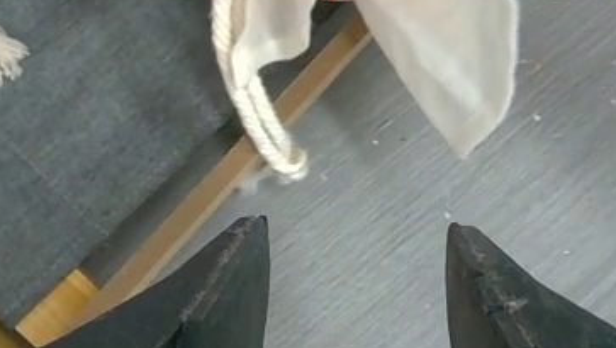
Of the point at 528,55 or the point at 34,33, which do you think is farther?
the point at 528,55

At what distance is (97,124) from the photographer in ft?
1.052

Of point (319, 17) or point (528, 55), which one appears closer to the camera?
point (319, 17)

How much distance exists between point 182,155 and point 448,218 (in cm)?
15.8

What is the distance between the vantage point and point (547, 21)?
0.416 metres

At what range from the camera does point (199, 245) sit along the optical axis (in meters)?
0.319

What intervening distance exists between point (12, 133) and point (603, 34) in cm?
32.2

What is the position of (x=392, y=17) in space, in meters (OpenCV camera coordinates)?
(0.032, -0.058, 0.270)

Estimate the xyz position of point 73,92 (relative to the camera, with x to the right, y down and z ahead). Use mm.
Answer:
(-99, -35, 320)

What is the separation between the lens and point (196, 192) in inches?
12.09

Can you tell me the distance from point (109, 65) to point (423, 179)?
0.176 metres

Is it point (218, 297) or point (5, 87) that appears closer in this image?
point (218, 297)

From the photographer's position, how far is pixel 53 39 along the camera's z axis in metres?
0.320

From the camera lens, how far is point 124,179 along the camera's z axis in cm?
31.8

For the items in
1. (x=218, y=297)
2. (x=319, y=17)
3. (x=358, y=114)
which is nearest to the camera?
(x=218, y=297)

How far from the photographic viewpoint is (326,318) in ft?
1.284

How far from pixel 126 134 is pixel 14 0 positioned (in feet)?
0.247

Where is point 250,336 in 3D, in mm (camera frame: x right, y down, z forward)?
(-10, 28, 130)

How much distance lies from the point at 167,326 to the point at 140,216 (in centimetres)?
23.5

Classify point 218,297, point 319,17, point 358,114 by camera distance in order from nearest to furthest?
point 218,297 < point 319,17 < point 358,114

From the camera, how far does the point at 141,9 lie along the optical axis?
0.328 m

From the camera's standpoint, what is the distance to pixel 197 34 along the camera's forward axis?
1.090 ft

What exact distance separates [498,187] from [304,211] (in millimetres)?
109
